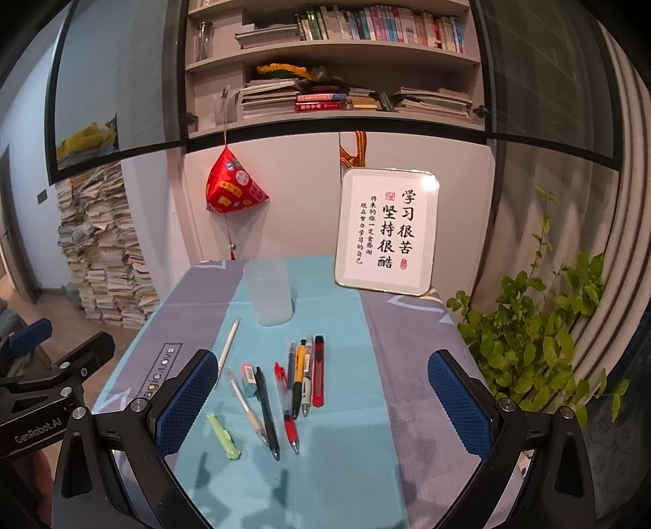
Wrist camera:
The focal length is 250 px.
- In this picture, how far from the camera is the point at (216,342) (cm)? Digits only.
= 37.6
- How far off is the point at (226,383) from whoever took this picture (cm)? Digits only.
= 30.7
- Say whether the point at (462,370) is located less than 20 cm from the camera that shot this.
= yes
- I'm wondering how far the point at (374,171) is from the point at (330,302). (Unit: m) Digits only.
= 0.271
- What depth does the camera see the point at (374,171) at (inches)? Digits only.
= 18.1
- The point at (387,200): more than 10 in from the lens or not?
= yes
